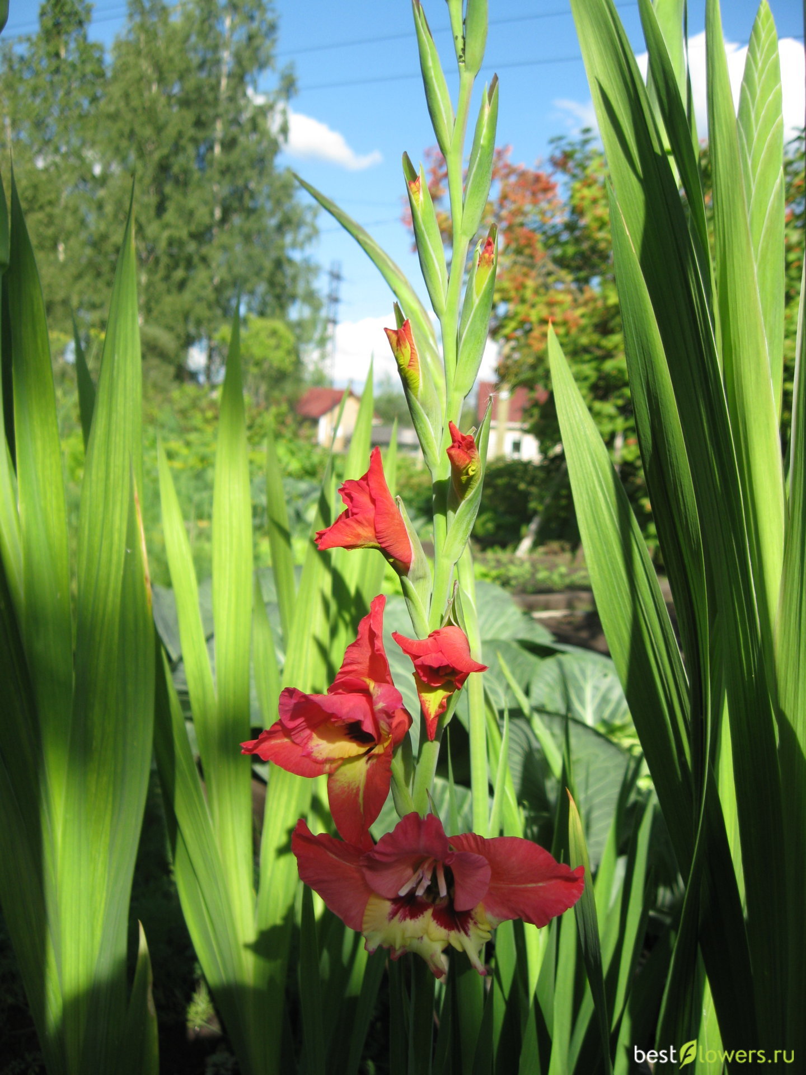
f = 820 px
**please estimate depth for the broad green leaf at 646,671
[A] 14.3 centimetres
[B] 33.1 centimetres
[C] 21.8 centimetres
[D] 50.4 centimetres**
B

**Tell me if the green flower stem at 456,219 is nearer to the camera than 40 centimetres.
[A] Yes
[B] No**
A

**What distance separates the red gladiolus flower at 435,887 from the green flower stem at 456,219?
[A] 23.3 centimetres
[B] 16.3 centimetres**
A

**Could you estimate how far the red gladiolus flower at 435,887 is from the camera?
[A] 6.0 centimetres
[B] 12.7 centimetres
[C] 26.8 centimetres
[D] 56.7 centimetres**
C

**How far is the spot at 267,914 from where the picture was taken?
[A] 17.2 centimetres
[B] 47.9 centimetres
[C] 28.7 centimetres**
B

